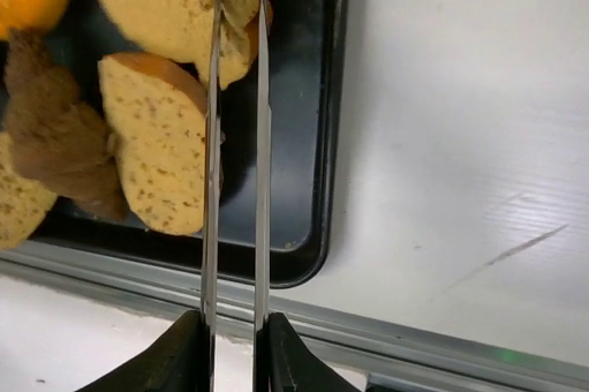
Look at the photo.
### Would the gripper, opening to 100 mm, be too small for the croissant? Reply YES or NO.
NO

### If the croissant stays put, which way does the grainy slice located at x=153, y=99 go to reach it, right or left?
left

